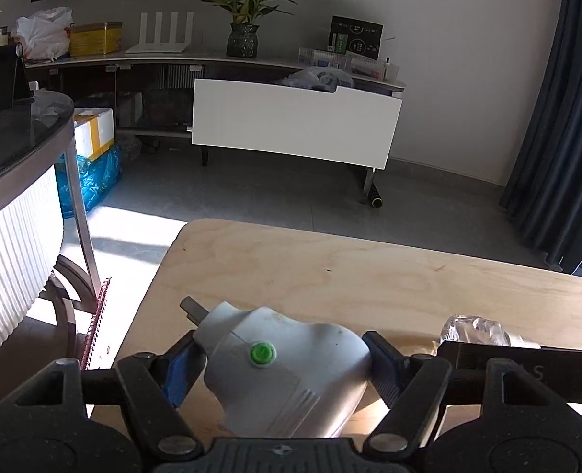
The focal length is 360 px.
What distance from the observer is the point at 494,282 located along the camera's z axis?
304mm

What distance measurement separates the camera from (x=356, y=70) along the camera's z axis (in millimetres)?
1108

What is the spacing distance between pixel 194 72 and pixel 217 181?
1.309ft

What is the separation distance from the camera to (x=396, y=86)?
3.438 ft

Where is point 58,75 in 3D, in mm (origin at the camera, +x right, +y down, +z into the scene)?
(-816, -587, 982)

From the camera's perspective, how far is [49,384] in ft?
0.242

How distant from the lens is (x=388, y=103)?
95.5 cm

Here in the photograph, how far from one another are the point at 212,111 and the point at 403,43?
810mm

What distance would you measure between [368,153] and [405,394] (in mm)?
1037

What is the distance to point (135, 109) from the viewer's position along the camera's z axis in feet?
4.039

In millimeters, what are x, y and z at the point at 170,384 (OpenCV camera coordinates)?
(-38, 46, 101)

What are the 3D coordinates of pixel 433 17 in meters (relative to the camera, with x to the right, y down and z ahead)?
(0.558, -0.866, 1.138)

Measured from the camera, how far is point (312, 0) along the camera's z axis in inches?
44.93

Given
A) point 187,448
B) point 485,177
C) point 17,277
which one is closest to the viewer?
point 187,448

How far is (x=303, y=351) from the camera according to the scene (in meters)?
0.116

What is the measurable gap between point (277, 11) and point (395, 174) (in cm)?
84.2

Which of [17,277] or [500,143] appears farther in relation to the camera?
[500,143]

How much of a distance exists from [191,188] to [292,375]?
3.727ft

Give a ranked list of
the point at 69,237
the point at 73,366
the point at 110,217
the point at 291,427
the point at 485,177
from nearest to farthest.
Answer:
the point at 73,366, the point at 291,427, the point at 69,237, the point at 110,217, the point at 485,177

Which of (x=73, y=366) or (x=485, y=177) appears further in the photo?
(x=485, y=177)

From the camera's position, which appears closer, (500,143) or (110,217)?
(110,217)

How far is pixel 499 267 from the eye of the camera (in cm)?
32.8

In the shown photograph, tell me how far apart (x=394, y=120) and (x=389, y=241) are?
367mm
